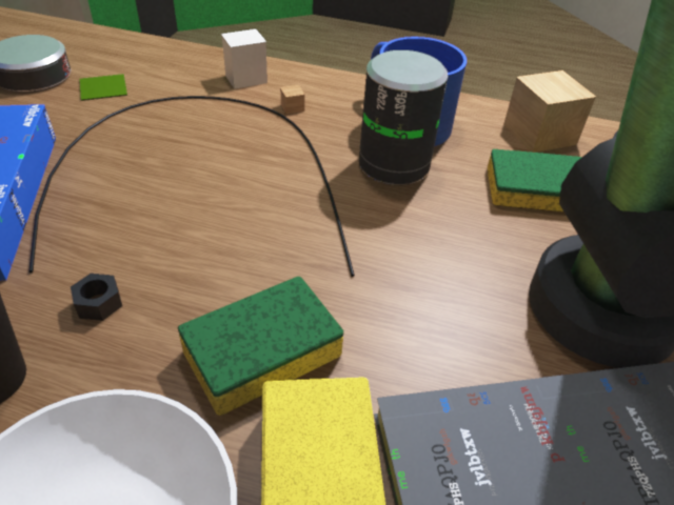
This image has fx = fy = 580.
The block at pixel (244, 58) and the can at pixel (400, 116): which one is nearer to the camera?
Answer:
The can is nearer the lens.
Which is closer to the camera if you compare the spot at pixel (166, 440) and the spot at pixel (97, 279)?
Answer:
That would be the spot at pixel (166, 440).
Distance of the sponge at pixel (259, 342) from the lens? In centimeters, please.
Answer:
Somewhere near 39.9 centimeters.
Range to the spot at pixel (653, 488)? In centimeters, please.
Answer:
Somewhere near 34.5 centimeters.
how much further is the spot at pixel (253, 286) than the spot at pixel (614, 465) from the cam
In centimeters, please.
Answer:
Roughly 12.0 centimeters.
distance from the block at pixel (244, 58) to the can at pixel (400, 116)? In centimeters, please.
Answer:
Somewhere around 25.4 centimeters.
